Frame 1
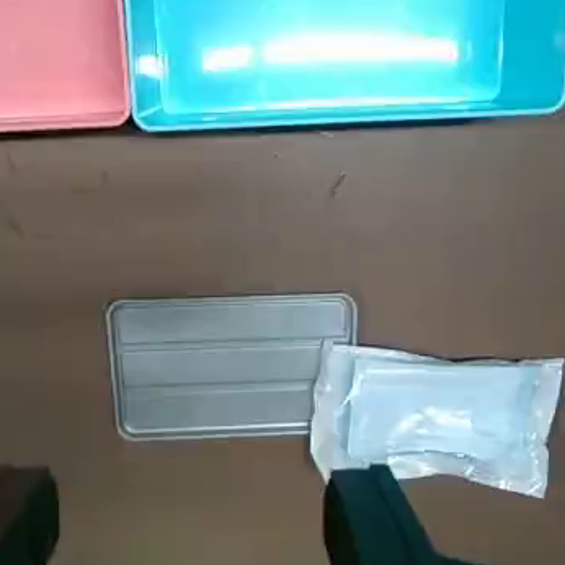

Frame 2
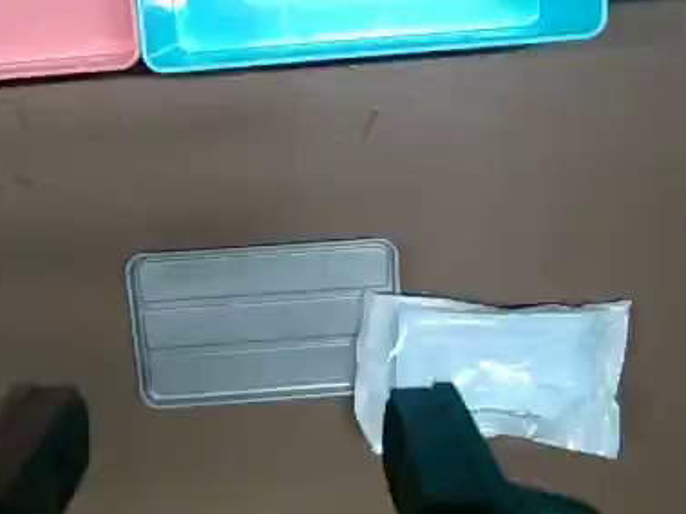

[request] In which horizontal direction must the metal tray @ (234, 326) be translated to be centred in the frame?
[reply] Right
